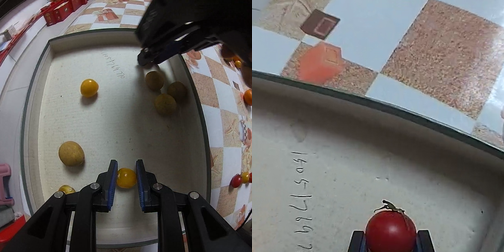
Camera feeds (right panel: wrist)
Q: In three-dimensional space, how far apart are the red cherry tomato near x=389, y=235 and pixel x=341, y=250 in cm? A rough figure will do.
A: 4 centimeters
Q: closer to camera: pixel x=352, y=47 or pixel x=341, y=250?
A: Pixel x=341, y=250
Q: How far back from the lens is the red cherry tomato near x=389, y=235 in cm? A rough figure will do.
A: 10 centimeters
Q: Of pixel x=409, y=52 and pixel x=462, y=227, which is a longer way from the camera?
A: Pixel x=409, y=52
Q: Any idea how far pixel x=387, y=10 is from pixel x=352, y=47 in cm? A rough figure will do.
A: 4 centimeters
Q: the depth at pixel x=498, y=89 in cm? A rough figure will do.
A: 14 centimeters
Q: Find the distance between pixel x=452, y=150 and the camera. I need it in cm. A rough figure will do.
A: 12 centimeters
